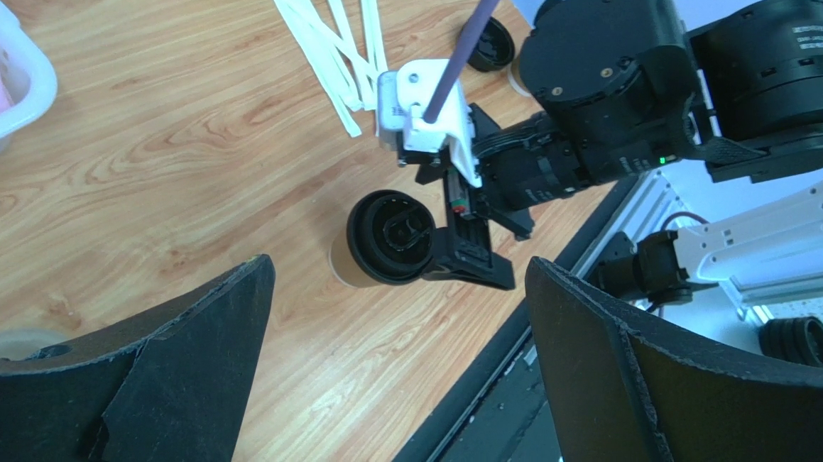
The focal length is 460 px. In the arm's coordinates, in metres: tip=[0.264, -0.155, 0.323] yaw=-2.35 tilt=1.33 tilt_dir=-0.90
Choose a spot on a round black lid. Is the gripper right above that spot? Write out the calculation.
Round black lid: pixel (390, 221)
Spot straight below the gripper: (236, 360)
Error right in the picture ≈ 0.095 m
Error up in the picture ≈ 0.113 m
Picture right, in the arm's axes = (cos(yaw), sin(yaw)) = (cos(-2.35), sin(-2.35)) = (-0.703, -0.711)
Picture up, in the arm's axes = (-sin(yaw), cos(yaw)) = (0.711, -0.703)
Move = error right * picture right + error up * picture up = 0.095 * (-0.703, -0.711) + 0.113 * (0.711, -0.703) = (0.014, -0.147) m
New position = tip + move = (0.264, -0.155) + (0.014, -0.147) = (0.278, -0.302) m
Length of the move = sqrt(0.014^2 + (-0.147)^2) = 0.148 m
Lined up (within 0.02 m)? 0.148 >= 0.02, so no
